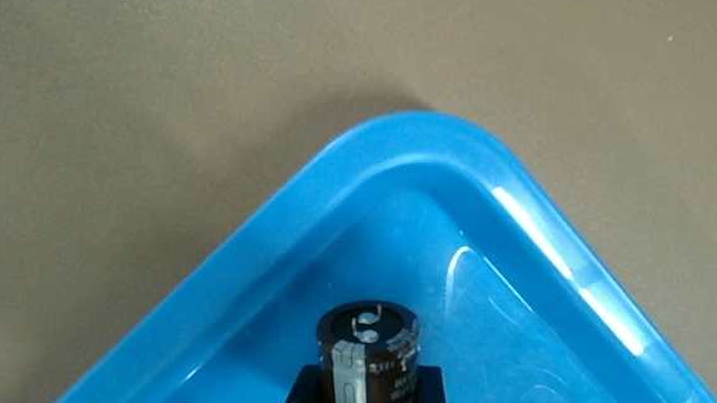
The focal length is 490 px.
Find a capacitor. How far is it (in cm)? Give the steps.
Pixel: (367, 338)
Edges: (322, 390), (417, 390)
Apparent size = 417 − 322 = 95 px
True size ≈ 2.7 cm
Depth = focal length × true size ÷ apparent size = 490 × 2.7 ÷ 95 = 13.9 cm
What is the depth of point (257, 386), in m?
0.164
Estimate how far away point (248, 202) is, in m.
0.156
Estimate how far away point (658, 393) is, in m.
0.152
